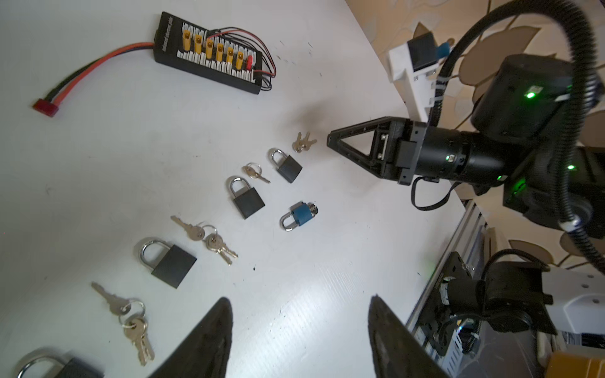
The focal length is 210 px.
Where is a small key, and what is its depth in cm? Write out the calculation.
Pixel: (135, 334)
Endpoints: (131, 320), (152, 359)
Apparent size = sqrt((152 - 131)^2 + (359 - 320)^2) = 44 px
Real size ≈ 3.9 cm
Distance = focal length * real size / apparent size = 210 * 3.9 / 44 = 18.6 cm
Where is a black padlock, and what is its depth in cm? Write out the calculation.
Pixel: (175, 264)
Endpoints: (142, 246), (186, 274)
Apparent size = sqrt((186 - 142)^2 + (274 - 246)^2) = 52 px
Real size ≈ 5.1 cm
Distance = focal length * real size / apparent size = 210 * 5.1 / 52 = 20.6 cm
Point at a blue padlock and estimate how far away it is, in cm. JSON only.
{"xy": [303, 213], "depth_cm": 30.6}
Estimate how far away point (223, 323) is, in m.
0.083
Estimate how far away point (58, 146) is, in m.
0.207
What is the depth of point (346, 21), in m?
0.542
